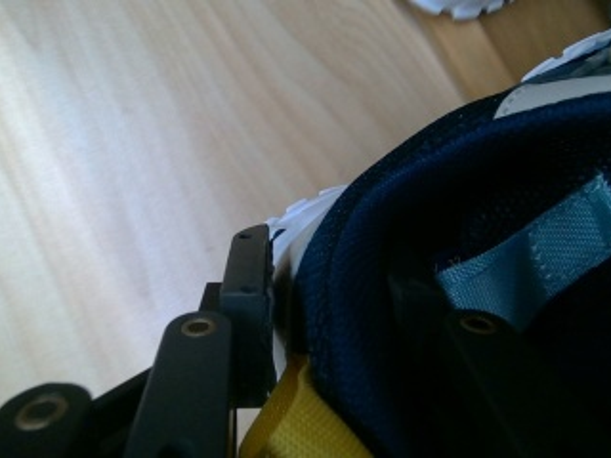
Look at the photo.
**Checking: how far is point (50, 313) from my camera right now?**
Roughly 19.7 cm.

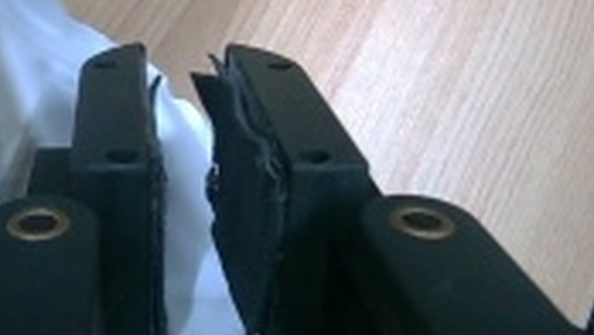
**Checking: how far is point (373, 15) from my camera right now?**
Roughly 20.9 cm.

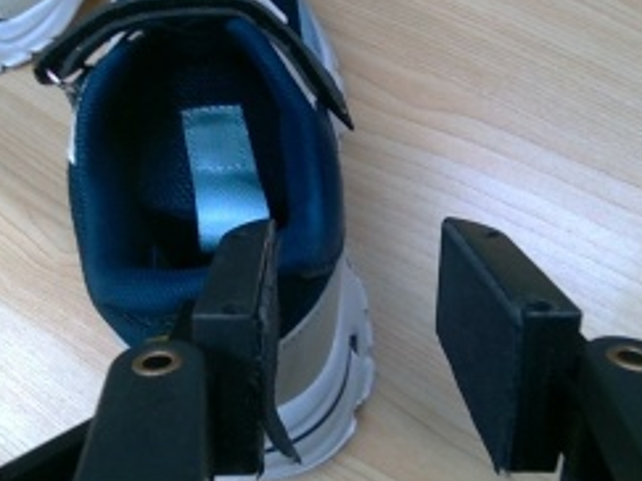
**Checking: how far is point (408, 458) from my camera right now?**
Roughly 20.0 cm.

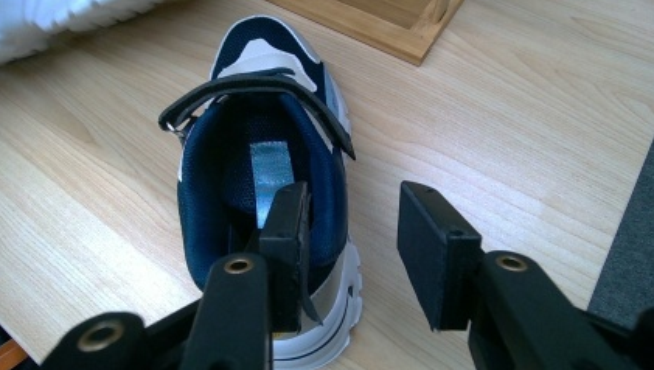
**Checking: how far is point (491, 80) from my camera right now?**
Roughly 25.1 cm.

